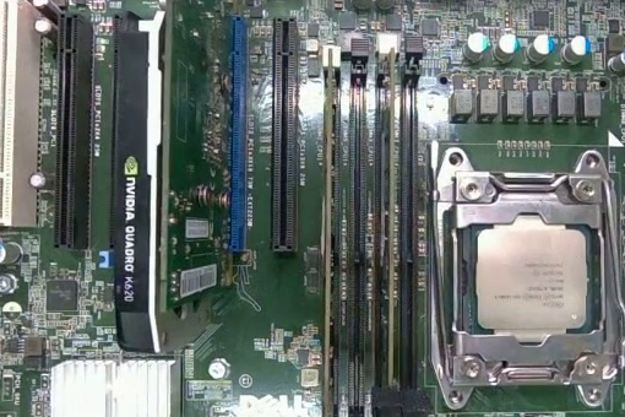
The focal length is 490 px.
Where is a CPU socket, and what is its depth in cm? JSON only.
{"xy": [531, 277], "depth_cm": 18.8}
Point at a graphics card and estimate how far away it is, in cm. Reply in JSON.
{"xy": [137, 168], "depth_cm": 12.2}
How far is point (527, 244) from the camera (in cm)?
18.8
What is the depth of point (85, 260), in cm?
18.9
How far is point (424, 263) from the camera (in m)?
0.193
